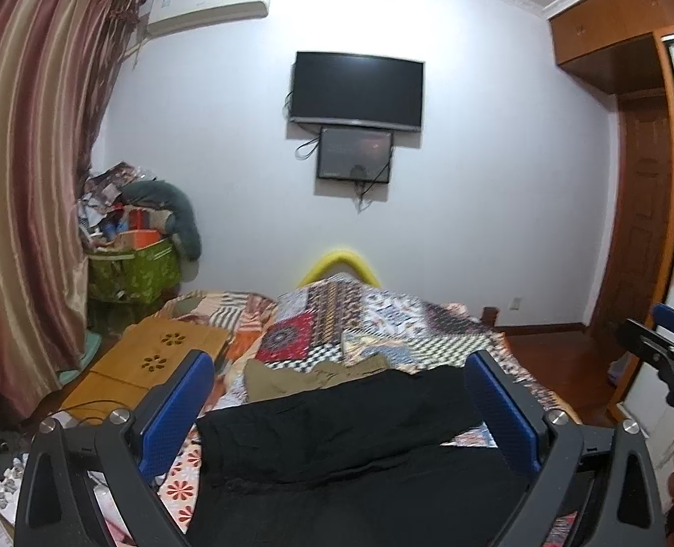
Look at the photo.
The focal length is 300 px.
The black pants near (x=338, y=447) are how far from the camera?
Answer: Approx. 0.42 m
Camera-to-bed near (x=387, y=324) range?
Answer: Approx. 0.90 m
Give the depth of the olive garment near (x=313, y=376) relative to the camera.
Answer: Approx. 0.61 m
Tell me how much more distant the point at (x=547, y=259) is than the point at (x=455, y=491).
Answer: Approx. 1.48 m
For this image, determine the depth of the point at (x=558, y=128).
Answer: Approx. 1.52 m
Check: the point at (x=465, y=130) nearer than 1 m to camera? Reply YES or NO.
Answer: NO
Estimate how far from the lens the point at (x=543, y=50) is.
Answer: Approx. 1.35 m
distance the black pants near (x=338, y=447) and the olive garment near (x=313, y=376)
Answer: Approx. 0.21 m
